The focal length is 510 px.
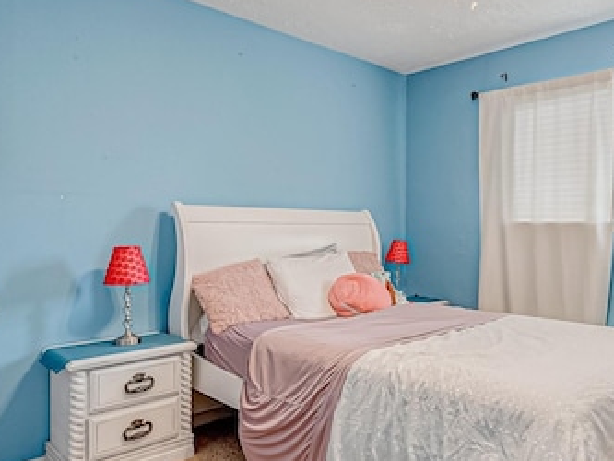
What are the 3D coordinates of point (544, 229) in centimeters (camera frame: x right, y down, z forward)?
(168, -1, 331)

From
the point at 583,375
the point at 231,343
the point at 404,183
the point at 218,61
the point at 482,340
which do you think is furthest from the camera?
the point at 404,183

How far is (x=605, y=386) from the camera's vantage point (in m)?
1.53

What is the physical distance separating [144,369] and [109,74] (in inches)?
62.8

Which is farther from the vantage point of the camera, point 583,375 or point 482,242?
point 482,242

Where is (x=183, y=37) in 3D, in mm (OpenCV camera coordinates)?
(-705, -1164, 3245)

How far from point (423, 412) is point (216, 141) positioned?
2274mm

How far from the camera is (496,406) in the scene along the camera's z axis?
1.50 m

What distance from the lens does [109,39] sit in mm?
3015

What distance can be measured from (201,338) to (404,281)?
1989 millimetres

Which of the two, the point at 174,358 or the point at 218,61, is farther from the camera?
the point at 218,61

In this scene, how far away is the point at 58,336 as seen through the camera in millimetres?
2878

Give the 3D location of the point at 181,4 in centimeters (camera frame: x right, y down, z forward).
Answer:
(-71, -136, 324)

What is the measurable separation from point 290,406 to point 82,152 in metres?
1.75

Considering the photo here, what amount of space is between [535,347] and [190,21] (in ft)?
8.97

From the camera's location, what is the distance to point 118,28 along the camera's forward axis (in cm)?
304

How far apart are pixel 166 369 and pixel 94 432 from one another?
1.31 ft

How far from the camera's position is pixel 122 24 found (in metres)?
3.05

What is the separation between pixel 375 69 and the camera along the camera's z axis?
425 cm

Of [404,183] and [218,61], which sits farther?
[404,183]

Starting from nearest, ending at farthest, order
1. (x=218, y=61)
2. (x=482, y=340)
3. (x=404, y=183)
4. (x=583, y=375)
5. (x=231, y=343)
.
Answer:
(x=583, y=375), (x=482, y=340), (x=231, y=343), (x=218, y=61), (x=404, y=183)

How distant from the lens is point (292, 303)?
3.03m

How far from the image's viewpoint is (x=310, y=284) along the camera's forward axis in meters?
3.13
